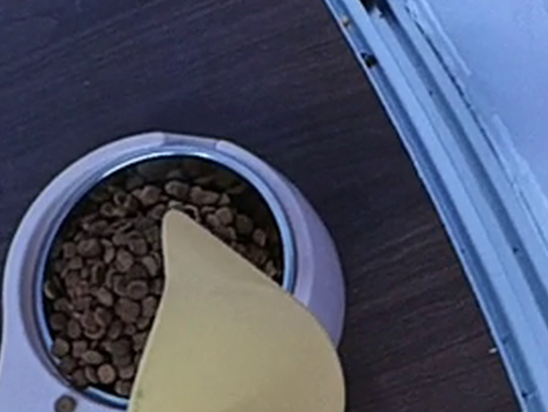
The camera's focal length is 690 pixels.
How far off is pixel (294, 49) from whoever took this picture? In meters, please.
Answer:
I'd say 0.40 meters.
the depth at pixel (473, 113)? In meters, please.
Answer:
Approximately 0.40 meters.
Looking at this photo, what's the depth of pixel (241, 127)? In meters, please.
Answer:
Roughly 0.38 meters.
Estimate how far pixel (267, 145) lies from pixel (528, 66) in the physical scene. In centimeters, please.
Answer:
My estimate is 14 centimeters.
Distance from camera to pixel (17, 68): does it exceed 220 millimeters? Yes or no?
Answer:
yes
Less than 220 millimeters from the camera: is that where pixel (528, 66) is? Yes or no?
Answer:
no
